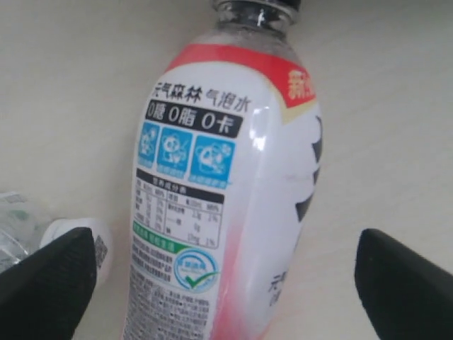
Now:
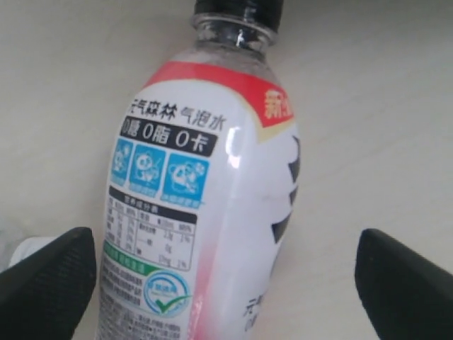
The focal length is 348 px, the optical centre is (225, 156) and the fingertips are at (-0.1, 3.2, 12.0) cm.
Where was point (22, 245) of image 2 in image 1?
[51, 227]
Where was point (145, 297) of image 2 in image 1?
[175, 274]
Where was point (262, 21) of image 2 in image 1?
[282, 1]
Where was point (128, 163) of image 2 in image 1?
[155, 145]
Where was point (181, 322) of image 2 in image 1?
[210, 297]
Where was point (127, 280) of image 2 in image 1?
[157, 258]
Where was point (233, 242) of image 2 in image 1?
[259, 221]
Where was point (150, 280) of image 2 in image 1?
[180, 257]
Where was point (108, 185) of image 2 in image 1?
[135, 167]
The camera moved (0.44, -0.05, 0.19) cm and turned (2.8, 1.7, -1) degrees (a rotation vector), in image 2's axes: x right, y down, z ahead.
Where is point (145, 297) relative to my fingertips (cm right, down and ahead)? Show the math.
In image 1: (175, 274)
Lens distortion: small
Corrected for the turn = (175, 274) rotated by (-2.8, -1.7, 1) degrees = (161, 293)
Shift in x = 161 - 145 = 16 px
Pixels from centre = 161 - 225 = -64 px
Depth = (focal length * move right - pixels from centre * move ahead) / shift = (348 * 0.44 - (-64) * 0.19) / 16 = (153.12 - (-12.16)) / 16 = 165.28 / 16 = 10.3 cm
Right of the camera = (x - centre x) * depth / focal length = (145 - 225) * 10.3 / 348 = -2.4 cm
Down from the camera = (y - centre y) * depth / focal length = (297 - 156) * 10.3 / 348 = 4.2 cm
Offset = (right, down, depth) - fingertips = (-2.4, 4.2, 10.3) - (-0.1, 3.2, 12.0) = (-2.3, 1.0, -1.7) cm
Between the fingers? maybe
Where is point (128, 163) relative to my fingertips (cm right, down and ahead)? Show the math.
In image 1: (155, 145)
Lens distortion: small
Corrected for the turn = (155, 145) rotated by (-2.8, -1.7, 1) degrees = (144, 161)
Shift in x = 144 - 128 = 16 px
Pixels from centre = 144 - 225 = -81 px
Depth = (focal length * move right - pixels from centre * move ahead) / shift = (348 * 0.44 - (-81) * 0.19) / 16 = (153.12 - (-15.39)) / 16 = 168.51 / 16 = 10.5 cm
Right of the camera = (x - centre x) * depth / focal length = (128 - 225) * 10.5 / 348 = -2.9 cm
Down from the camera = (y - centre y) * depth / focal length = (163 - 156) * 10.5 / 348 = 0.2 cm
Offset = (right, down, depth) - fingertips = (-2.9, 0.2, 10.5) - (-0.1, 3.2, 12.0) = (-2.8, -3.0, -1.5) cm
Between the fingers? no
